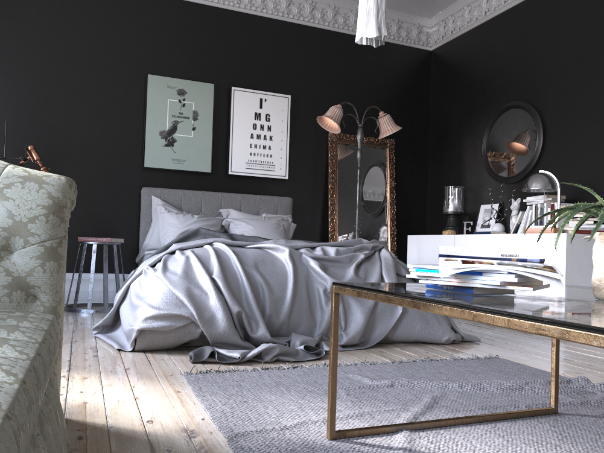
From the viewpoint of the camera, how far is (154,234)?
572 cm

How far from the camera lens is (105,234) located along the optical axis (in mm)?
5895

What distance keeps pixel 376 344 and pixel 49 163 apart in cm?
400

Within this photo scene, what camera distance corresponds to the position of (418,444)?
6.15 ft

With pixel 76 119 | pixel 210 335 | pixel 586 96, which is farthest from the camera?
pixel 76 119

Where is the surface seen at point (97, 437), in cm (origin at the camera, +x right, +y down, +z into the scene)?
(-72, 74, 186)

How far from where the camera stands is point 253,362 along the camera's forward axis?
3.13 meters

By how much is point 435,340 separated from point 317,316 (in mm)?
927

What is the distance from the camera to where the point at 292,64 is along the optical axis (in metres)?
6.79

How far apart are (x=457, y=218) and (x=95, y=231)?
14.0 ft

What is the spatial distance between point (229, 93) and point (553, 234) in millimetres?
3932

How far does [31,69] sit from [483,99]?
513cm

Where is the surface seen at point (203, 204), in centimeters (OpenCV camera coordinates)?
(-113, -26, 614)

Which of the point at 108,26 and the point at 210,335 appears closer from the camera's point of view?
the point at 210,335

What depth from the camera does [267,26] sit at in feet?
21.9

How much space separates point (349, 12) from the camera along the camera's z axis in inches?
277

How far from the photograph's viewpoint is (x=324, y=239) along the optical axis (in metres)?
6.90

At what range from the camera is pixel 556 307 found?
126 centimetres

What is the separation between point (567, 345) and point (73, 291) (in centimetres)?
478

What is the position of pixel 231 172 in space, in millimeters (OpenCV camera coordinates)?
(-843, -648, 6400)

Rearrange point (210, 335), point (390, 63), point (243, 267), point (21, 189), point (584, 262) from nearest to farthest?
point (21, 189)
point (210, 335)
point (243, 267)
point (584, 262)
point (390, 63)

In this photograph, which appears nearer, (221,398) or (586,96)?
(221,398)

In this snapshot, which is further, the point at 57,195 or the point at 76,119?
the point at 76,119
